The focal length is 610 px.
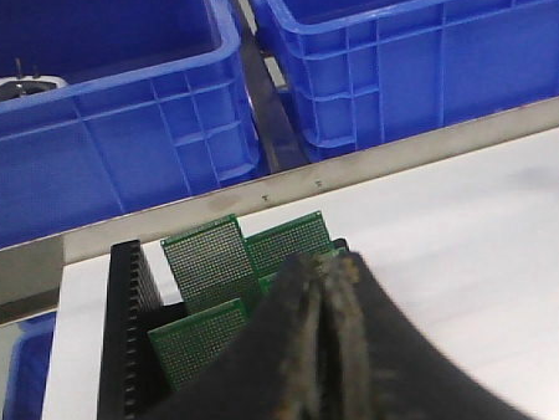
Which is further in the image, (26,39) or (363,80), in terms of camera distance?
(26,39)

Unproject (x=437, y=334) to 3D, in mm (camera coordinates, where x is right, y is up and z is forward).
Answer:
(118, -92, 459)

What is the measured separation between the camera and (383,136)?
589 millimetres

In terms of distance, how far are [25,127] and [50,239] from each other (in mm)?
118

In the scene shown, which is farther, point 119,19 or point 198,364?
point 119,19

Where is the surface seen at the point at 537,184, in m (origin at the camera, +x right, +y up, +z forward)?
(0.241, 0.023, 0.560)

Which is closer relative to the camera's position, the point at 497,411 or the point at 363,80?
the point at 497,411

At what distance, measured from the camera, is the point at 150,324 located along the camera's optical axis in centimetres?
42.7

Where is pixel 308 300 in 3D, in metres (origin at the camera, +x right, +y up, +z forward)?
(0.005, -0.014, 0.095)

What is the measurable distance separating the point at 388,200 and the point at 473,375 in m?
0.199

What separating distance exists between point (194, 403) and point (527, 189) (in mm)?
546

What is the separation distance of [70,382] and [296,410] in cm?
46.1

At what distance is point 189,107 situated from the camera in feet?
1.698

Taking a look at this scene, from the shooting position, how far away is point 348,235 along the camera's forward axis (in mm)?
555

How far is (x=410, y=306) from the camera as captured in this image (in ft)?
1.588

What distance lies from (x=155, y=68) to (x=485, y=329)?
1.057 ft

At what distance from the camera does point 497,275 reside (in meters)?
0.490

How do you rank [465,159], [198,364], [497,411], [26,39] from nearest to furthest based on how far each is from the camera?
[497,411], [198,364], [465,159], [26,39]

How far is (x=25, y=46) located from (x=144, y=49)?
0.443ft

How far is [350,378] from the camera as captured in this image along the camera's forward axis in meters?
0.081

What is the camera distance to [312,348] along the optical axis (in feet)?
0.294

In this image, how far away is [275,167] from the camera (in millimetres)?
594

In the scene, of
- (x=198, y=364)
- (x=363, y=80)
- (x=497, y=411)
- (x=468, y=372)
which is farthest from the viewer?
(x=363, y=80)
